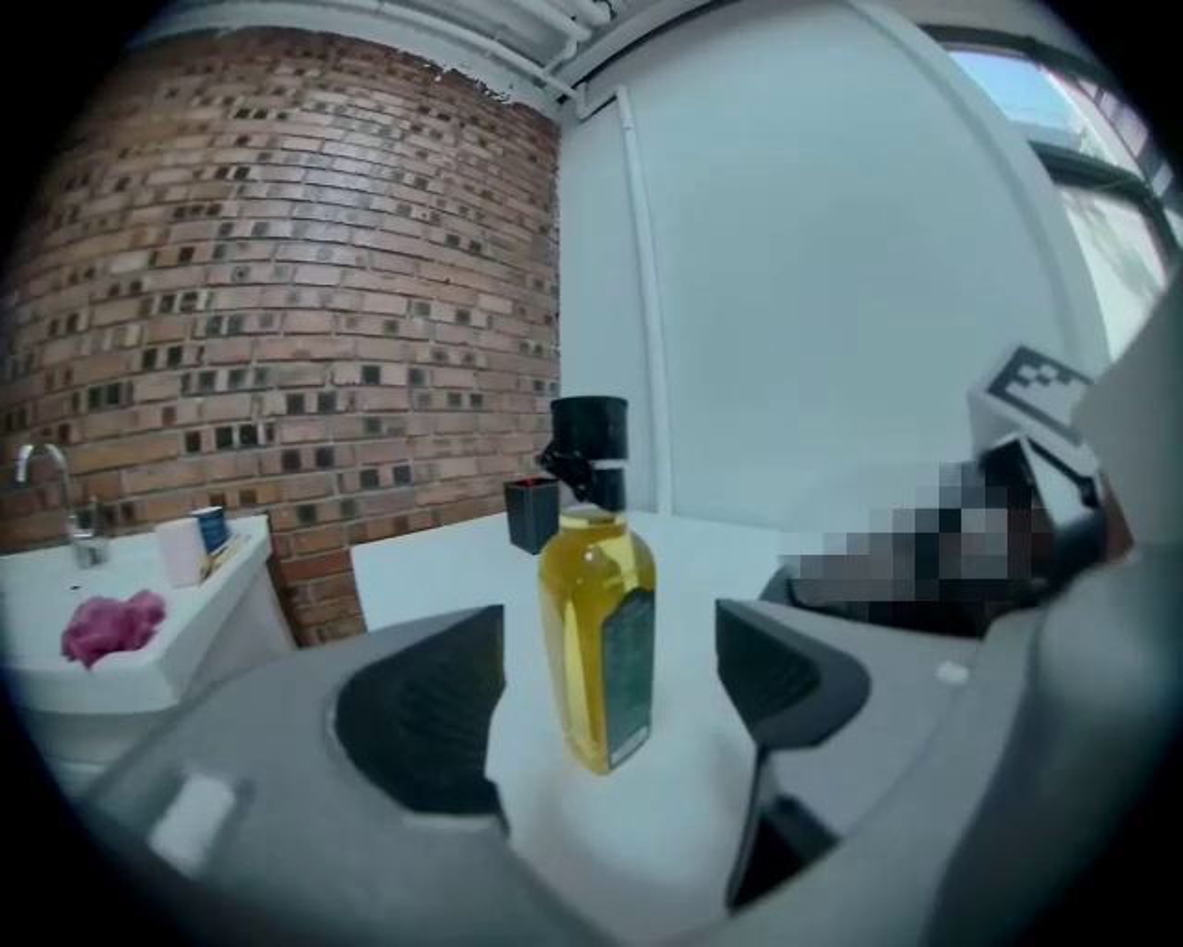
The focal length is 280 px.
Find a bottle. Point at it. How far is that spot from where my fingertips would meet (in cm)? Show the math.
Where the fingertips would meet: at (622, 596), depth ≈ 11.0 cm
Bottle: at (597, 574), depth ≈ 9.7 cm
Forward = object depth - fingertip depth = 9.7 - 11.0 = -1.3 cm
Right of the fingertips ≈ -1.0 cm
Down from the fingertips ≈ -1.5 cm
Straight-line distance = √(forward² + right² + down²) = √((-1.3)² + (-1.0)² + (-1.5)²) = 2.2 cm
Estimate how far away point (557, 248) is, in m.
0.834
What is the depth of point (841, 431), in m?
0.413
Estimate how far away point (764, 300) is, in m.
0.468
